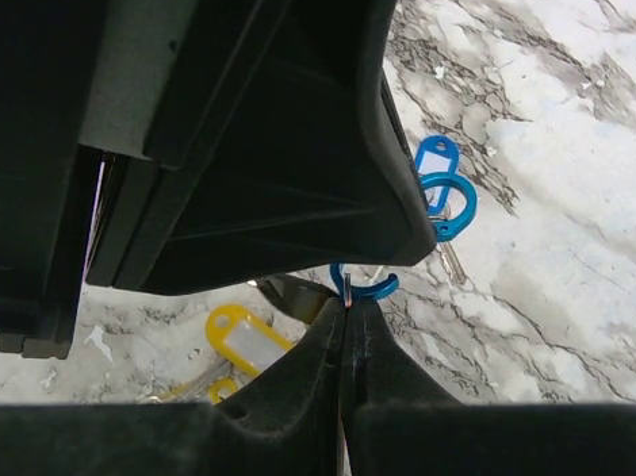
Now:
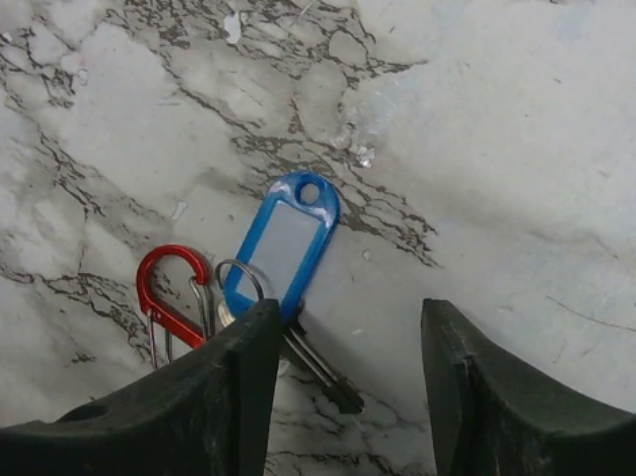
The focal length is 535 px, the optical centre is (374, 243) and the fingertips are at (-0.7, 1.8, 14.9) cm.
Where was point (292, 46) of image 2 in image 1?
[467, 91]
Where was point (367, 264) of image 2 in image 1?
[478, 202]
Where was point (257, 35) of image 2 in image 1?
[451, 80]
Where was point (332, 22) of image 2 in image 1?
[490, 88]
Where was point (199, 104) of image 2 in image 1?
[410, 97]
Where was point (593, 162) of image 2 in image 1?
[603, 193]
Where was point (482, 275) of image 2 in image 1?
[537, 227]
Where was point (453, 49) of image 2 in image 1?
[546, 120]
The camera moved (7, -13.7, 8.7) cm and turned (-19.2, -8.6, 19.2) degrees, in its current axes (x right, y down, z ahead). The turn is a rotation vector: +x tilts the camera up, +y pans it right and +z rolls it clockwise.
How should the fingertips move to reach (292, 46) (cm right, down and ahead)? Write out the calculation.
Match in image 1: (467, 91)
Lens distortion: small
Corrected for the turn = (467, 91) rotated by (19.2, 8.6, -19.2) degrees = (474, -184)
Disparity in y = -184 − 46 = -230 px
Pixels from centre = -184 − 243 = -427 px
Depth = (focal length × move down − pixels from centre × move ahead) / disparity = (535 × (-13.7) − (-427) × 8.7) / (-230) = (-7329.5 − (-3714.9)) / (-230) = -3614.6 / (-230) = 15.7 cm
Right of the camera = (x − centre x) × depth / focal length = (292 − 374) × 15.7 / 535 = -2.4 cm
Down from the camera = (y − centre y) × depth / focal length = (46 − 243) × 15.7 / 535 = -5.8 cm
From the fingertips = (right, down, depth) − fingertips = (-2.4, -5.8, 15.7) − (-0.7, 1.8, 14.9) = (-1.7, -7.6, 0.8) cm
Between the fingers? no
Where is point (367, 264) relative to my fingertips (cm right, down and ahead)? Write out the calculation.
Match in image 1: (478, 202)
Lens distortion: small
Corrected for the turn = (478, 202) rotated by (19.2, 8.6, -19.2) degrees = (524, -46)
Disparity in y = -46 − 264 = -310 px
Pixels from centre = -46 − 243 = -289 px
Depth = (focal length × move down − pixels from centre × move ahead) / disparity = (535 × (-13.7) − (-289) × 8.7) / (-310) = (-7329.5 − (-2514.3)) / (-310) = -4815.2 / (-310) = 15.5 cm
Right of the camera = (x − centre x) × depth / focal length = (367 − 374) × 15.5 / 535 = -0.2 cm
Down from the camera = (y − centre y) × depth / focal length = (264 − 243) × 15.5 / 535 = 0.6 cm
From the fingertips = (right, down, depth) − fingertips = (-0.2, 0.6, 15.5) − (-0.7, 1.8, 14.9) = (0.5, -1.2, 0.6) cm
Between the fingers? maybe
